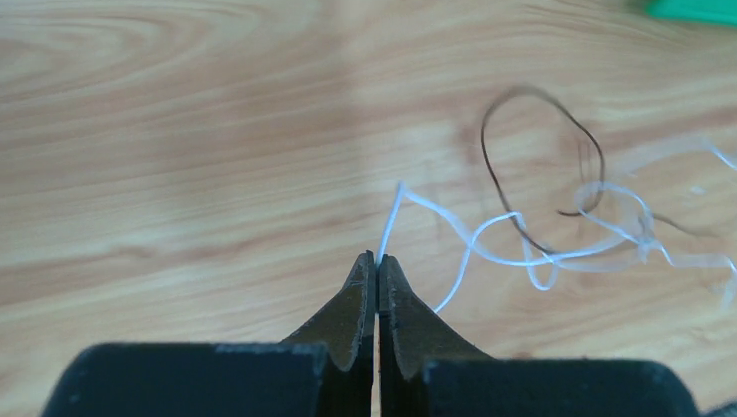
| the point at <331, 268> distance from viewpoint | 276 mm |
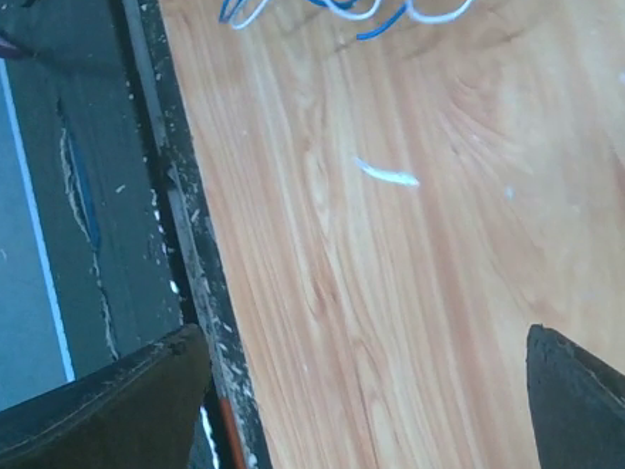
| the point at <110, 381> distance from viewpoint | 110 mm |
